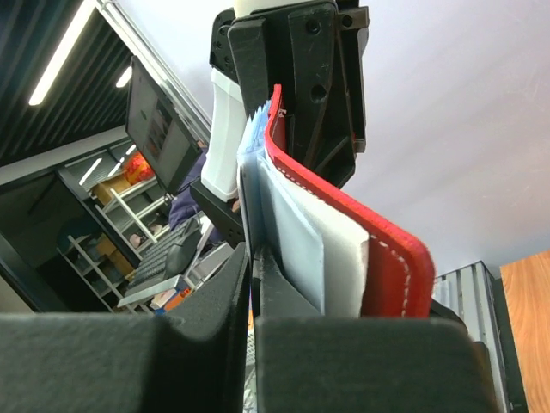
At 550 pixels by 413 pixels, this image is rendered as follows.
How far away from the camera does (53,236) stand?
429.4 centimetres

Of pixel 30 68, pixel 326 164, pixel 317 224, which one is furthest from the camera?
pixel 30 68

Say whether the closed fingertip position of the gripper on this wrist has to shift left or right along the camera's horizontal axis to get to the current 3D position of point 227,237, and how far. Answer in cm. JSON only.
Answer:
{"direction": "left", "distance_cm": 5.6}

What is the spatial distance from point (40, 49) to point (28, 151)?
5.093 feet

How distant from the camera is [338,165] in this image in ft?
0.766

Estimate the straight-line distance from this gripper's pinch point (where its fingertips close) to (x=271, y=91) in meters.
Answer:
0.101

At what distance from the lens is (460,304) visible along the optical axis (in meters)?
0.642

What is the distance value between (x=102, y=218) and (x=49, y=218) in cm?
62.2

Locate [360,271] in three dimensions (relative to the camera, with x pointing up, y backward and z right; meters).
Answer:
(-0.014, -0.083, 0.019)

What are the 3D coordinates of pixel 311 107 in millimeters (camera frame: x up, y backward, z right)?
(52, -196, 19)

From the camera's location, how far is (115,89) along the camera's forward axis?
13.828 ft

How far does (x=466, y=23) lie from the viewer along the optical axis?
55.6cm

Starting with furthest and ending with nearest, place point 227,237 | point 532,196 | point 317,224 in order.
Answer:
point 532,196 > point 227,237 > point 317,224

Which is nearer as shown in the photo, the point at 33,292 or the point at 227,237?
the point at 227,237

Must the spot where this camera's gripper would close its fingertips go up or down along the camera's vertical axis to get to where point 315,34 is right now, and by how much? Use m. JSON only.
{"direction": "up", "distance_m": 0.105}

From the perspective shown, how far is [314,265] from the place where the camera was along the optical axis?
0.321 ft

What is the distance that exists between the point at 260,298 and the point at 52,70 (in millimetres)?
3755

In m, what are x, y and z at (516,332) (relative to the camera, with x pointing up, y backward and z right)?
(-0.175, -0.516, 0.336)

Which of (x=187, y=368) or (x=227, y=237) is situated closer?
(x=187, y=368)

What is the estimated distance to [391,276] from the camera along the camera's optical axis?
0.261 ft

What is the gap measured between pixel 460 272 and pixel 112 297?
450.4 cm

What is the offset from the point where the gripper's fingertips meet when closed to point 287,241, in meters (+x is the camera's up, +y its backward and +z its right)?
(0.008, 0.036, 0.012)

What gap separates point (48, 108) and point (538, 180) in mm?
4160

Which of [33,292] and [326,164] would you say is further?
[33,292]

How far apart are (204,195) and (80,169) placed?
4613 millimetres

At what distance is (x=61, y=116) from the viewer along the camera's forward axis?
3.912 m

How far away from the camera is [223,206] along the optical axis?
47.4 cm
